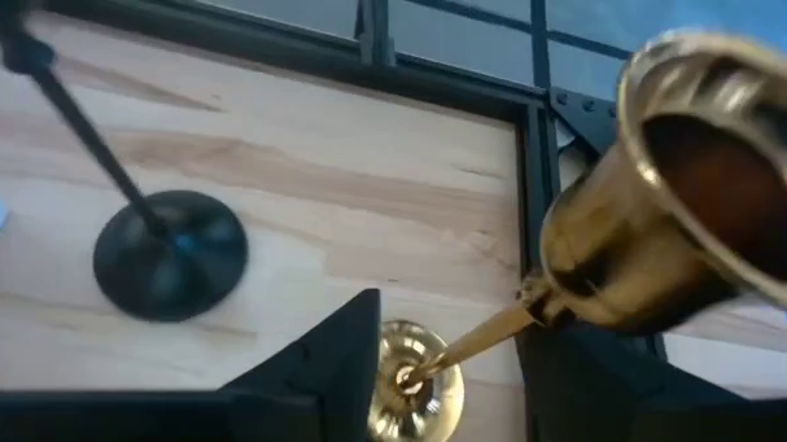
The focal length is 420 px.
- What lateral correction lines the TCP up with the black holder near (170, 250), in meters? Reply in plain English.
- Measured left/right from the fingertips, the black holder near (170, 250) sits 0.127m to the left.
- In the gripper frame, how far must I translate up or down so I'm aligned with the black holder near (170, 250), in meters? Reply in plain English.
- The TCP, moving up or down in the gripper frame to center on the black holder near (170, 250), needs to go 0.022m down.
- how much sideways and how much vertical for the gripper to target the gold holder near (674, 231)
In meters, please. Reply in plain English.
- The end effector points straight at the gold holder near (674, 231) after shifting 0.025m to the right and 0.037m up.
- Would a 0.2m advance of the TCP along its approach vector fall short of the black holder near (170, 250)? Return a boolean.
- False
